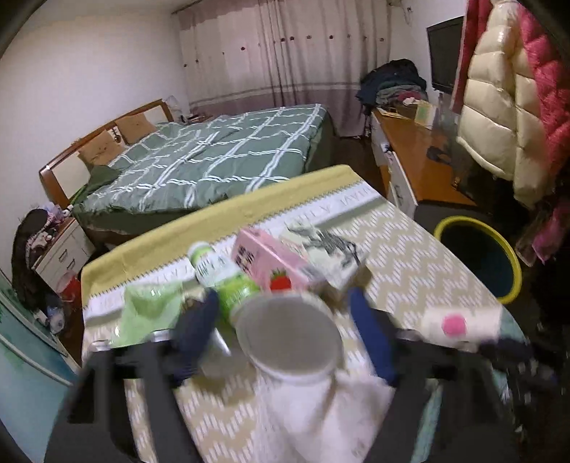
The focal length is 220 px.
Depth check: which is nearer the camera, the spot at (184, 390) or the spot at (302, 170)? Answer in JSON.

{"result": "spot at (184, 390)"}

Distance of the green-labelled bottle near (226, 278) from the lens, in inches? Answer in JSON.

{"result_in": 9.2}

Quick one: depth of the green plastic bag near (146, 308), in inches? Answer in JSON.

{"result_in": 10.0}

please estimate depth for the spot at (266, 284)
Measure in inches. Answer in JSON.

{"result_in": 9.1}

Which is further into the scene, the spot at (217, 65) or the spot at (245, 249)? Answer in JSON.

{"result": "spot at (217, 65)"}

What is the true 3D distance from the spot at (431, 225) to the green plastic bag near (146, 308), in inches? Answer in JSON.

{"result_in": 34.4}

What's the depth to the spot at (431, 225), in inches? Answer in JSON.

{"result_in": 27.7}

